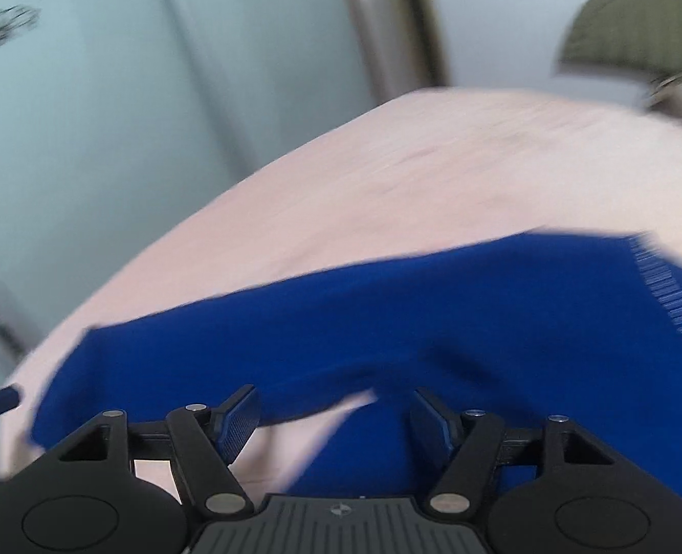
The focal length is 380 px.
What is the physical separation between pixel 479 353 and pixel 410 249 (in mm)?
121

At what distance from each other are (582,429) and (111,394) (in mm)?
254

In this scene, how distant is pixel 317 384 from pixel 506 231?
0.613 feet

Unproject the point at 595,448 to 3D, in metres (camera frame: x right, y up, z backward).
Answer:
(0.059, -0.039, -0.066)

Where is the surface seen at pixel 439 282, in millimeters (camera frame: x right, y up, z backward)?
(60, -3, -226)

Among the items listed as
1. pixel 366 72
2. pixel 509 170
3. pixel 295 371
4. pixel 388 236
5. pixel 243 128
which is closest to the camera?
pixel 295 371

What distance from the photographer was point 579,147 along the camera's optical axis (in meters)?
0.350

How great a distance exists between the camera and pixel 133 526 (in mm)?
42

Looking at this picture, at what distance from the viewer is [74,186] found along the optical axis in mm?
628

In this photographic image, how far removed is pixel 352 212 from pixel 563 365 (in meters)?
0.234

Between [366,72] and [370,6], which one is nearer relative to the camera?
[370,6]

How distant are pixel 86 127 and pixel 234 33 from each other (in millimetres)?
476

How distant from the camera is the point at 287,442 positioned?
17.7 centimetres

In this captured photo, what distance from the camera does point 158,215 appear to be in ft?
2.640

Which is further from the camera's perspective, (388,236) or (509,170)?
(509,170)

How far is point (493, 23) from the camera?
1022 millimetres

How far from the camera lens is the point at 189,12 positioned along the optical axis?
27.86 inches

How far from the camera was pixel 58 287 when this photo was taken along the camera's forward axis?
0.635 m

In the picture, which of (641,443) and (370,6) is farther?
(370,6)

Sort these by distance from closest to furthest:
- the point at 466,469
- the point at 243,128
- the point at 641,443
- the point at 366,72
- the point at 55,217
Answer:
1. the point at 466,469
2. the point at 641,443
3. the point at 55,217
4. the point at 243,128
5. the point at 366,72

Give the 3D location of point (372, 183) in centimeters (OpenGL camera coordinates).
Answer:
(3.2, 9.6, -38.0)

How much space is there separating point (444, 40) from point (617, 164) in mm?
1144

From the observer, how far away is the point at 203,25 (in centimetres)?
75.5
